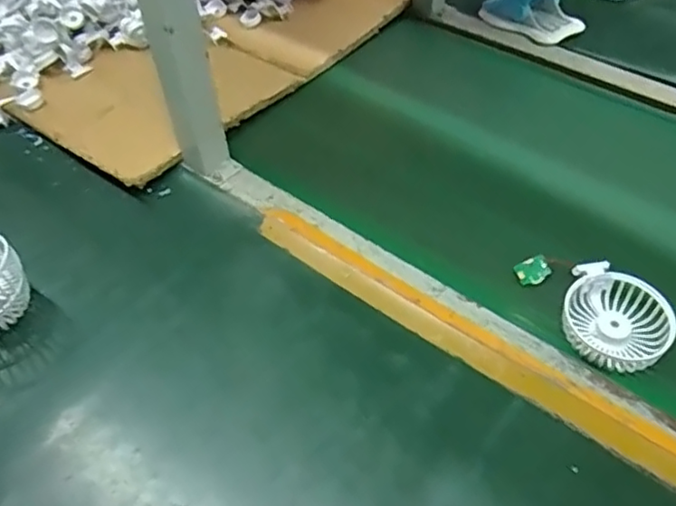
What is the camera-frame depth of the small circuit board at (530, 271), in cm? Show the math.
Edge pixels: (517, 280), (550, 264)
Real size across the line of sight ≈ 3.5 cm
Size in pixels = √((550 - 517)² + (280 - 264)²) = 37 px
Focal length ≈ 620 px
Distance from the camera = focal length · real size / size in pixels = 620 · 3.5 / 37 = 58.6 cm
